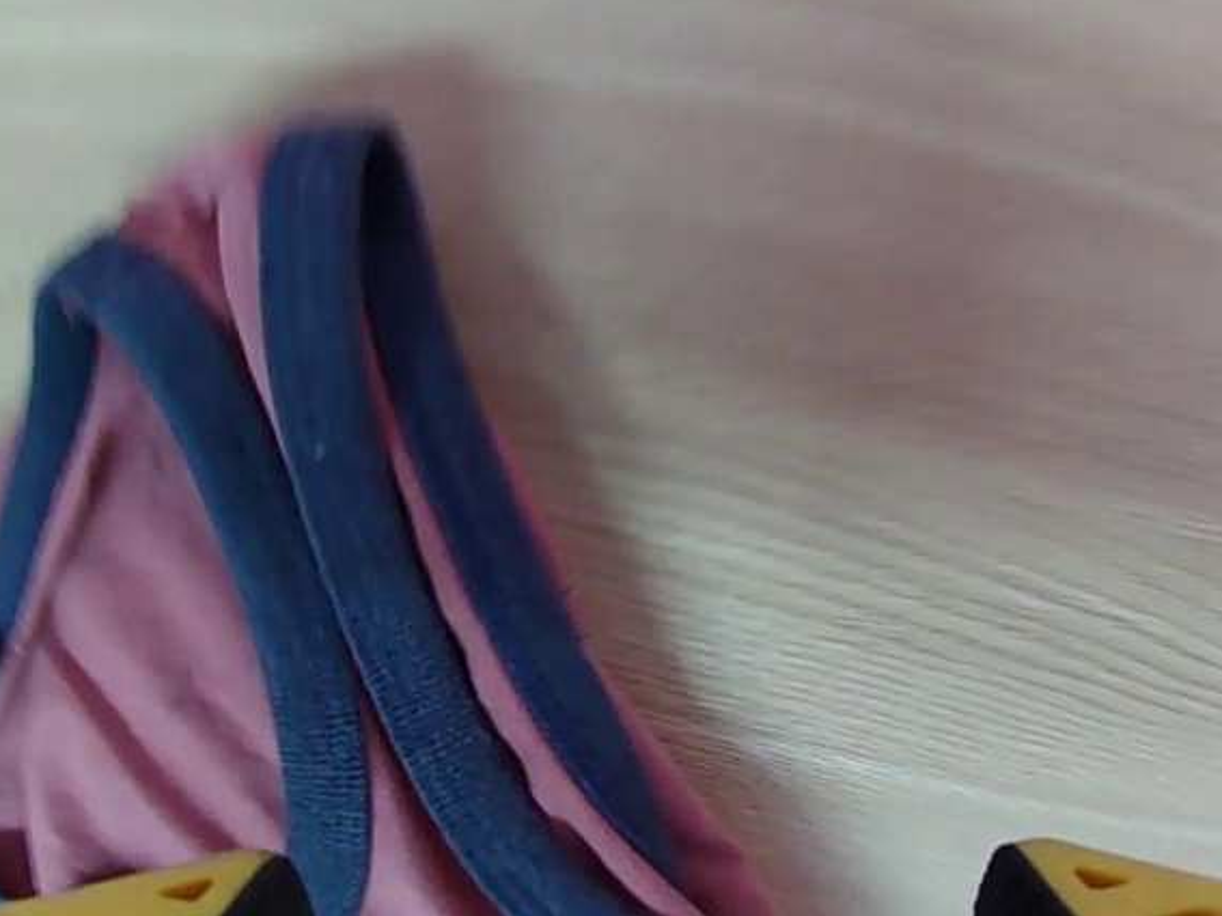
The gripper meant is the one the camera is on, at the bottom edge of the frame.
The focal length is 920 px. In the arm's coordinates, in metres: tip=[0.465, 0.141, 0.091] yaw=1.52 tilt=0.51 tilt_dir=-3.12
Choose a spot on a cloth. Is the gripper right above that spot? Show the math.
Cloth: at (102, 602)
Where the gripper would land: (658, 750)
Error right in the image ≈ -0.113 m
Error up in the image ≈ 0.023 m
Image right, in the arm's axes = (cos(yaw), sin(yaw)) = (cos(1.52), sin(1.52)) = (0.051, 0.999)
Image up, in the arm's axes = (-sin(yaw), cos(yaw)) = (-0.999, 0.051)
Move = error right × image right + error up × image up = -0.113 × (0.051, 0.999) + 0.023 × (-0.999, 0.051) = (-0.029, -0.112) m
Target = tip + move = (0.465, 0.141) + (-0.029, -0.112) = (0.436, 0.029) m
Distance to move = √((-0.029)² + (-0.112)²) = 0.116 m
Lined up (within 0.02 m)? 0.116 ≥ 0.02, so no
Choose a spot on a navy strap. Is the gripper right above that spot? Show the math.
Navy strap: at (341, 214)
Where the gripper would land: (658, 750)
Error right in the image ≈ -0.050 m
Error up in the image ≈ 0.091 m
Image right, in the arm's axes = (cos(yaw), sin(yaw)) = (cos(1.52), sin(1.52)) = (0.051, 0.999)
Image up, in the arm's axes = (-sin(yaw), cos(yaw)) = (-0.999, 0.051)
Move = error right × image right + error up × image up = -0.050 × (0.051, 0.999) + 0.091 × (-0.999, 0.051) = (-0.093, -0.045) m
Target = tip + move = (0.465, 0.141) + (-0.093, -0.045) = (0.372, 0.096) m
Distance to move = √((-0.093)² + (-0.045)²) = 0.103 m
Lined up (within 0.02 m)? 0.103 ≥ 0.02, so no
